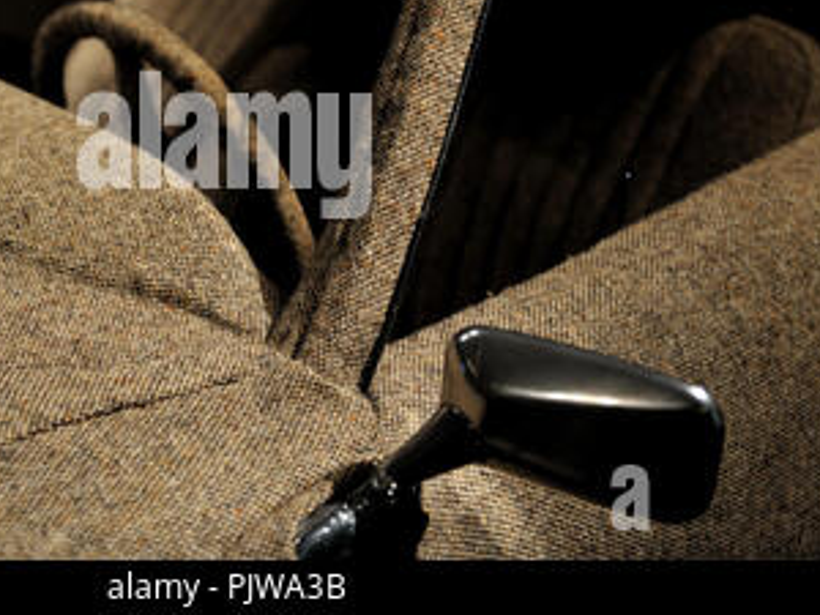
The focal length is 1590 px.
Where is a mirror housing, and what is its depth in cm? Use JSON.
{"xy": [531, 438], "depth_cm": 90.9}
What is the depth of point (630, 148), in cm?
149.1
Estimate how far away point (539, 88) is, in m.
1.549
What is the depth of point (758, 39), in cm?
145.6
